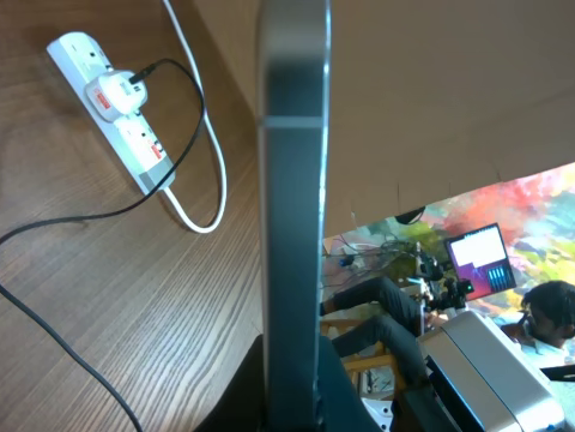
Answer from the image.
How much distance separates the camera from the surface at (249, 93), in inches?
The camera is 33.4 in from the surface at (249, 93).
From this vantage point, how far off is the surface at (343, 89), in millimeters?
785 mm, roughly.
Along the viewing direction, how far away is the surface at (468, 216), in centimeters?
The depth is 236.9 cm.
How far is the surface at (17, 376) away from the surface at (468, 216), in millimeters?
approx 2452 mm
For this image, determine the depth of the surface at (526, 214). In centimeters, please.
About 230.7 cm.
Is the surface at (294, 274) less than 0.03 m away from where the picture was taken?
Nope.
